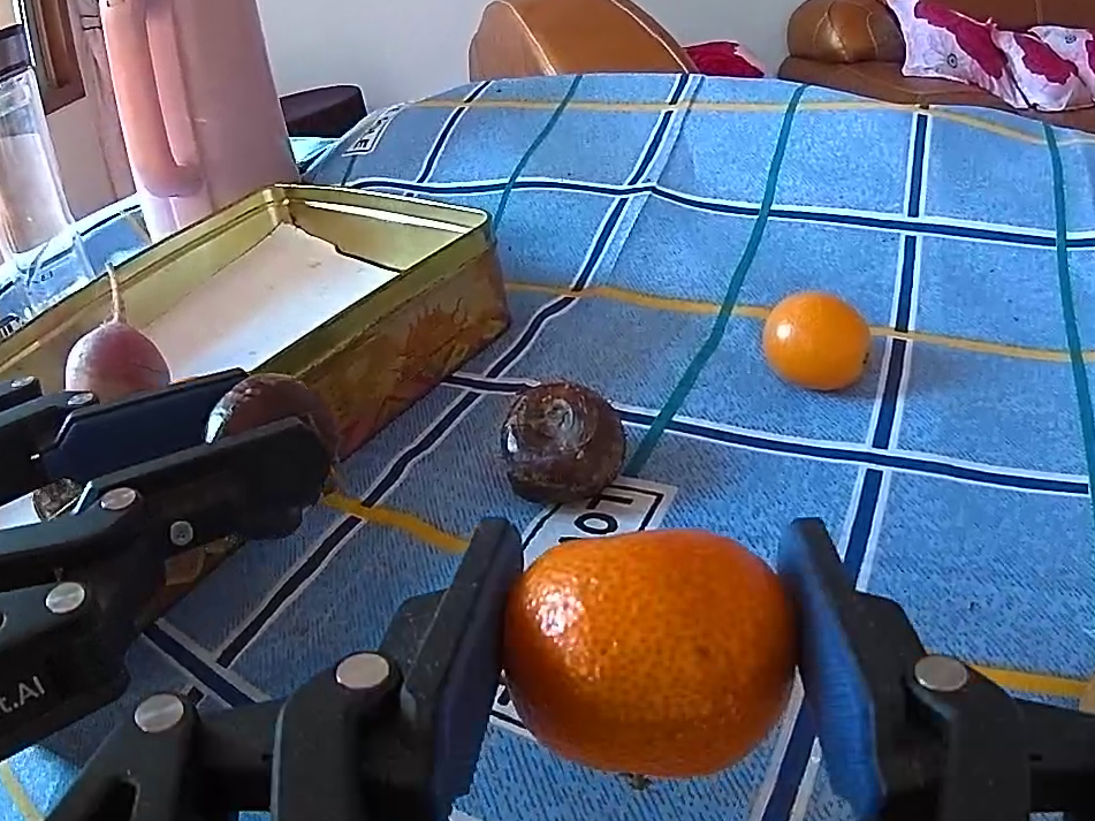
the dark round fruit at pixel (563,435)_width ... 38 millimetres
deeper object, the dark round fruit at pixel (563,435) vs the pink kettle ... the pink kettle
